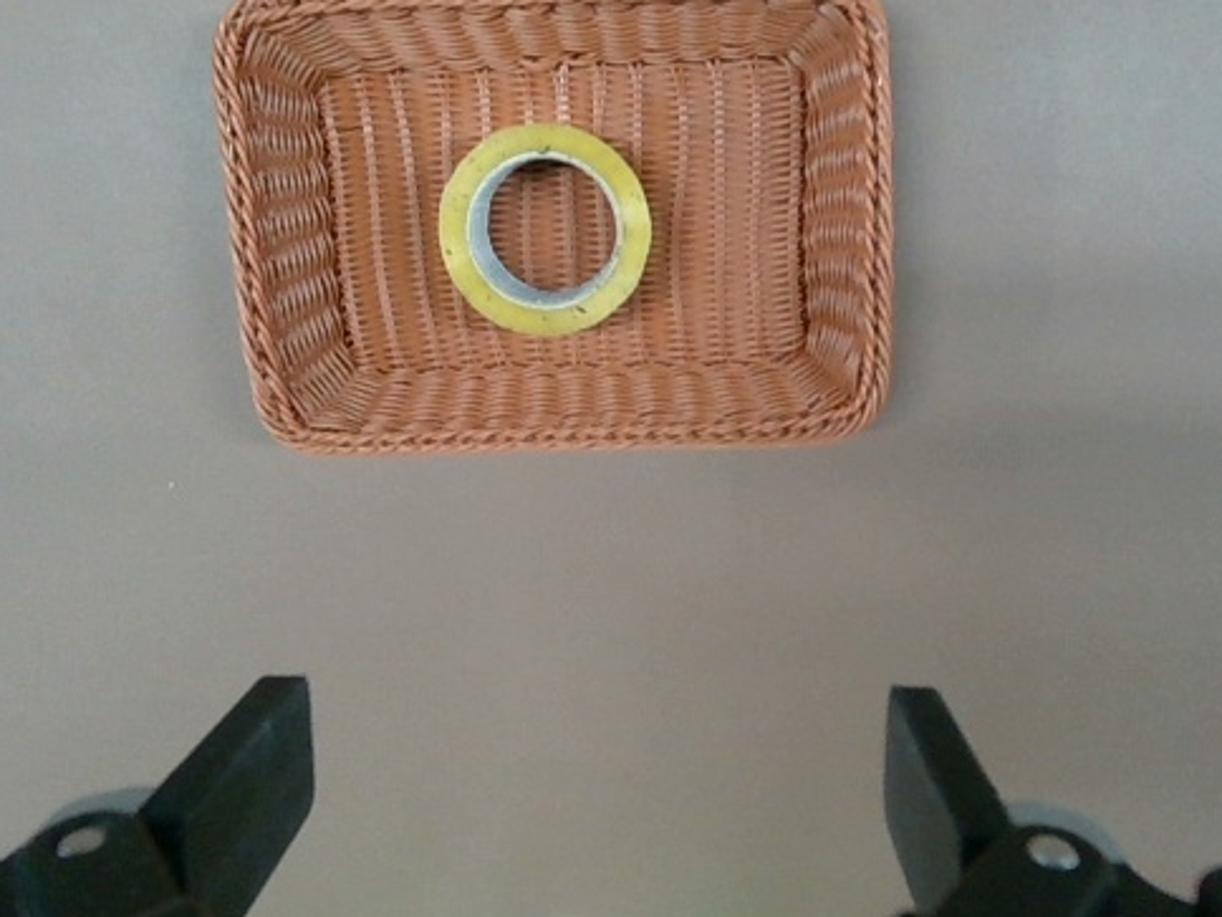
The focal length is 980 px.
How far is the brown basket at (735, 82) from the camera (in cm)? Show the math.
Physical size ≈ 34.4 cm
Opposite edges: (231, 218), (889, 204)
Apparent size = sqrt((889 - 231)^2 + (218 - 204)^2) = 658 px
Distance = focal length * physical size / apparent size = 980 * 34.4 / 658 = 51.2 cm
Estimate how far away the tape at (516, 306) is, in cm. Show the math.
Physical size ≈ 11.1 cm
Opposite edges: (440, 229), (650, 229)
Apparent size = 650 - 440 = 210 px
Distance = focal length * physical size / apparent size = 980 * 11.1 / 210 = 51.8 cm
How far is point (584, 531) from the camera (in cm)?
61.0
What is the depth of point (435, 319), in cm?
57.7
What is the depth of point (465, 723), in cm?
63.4
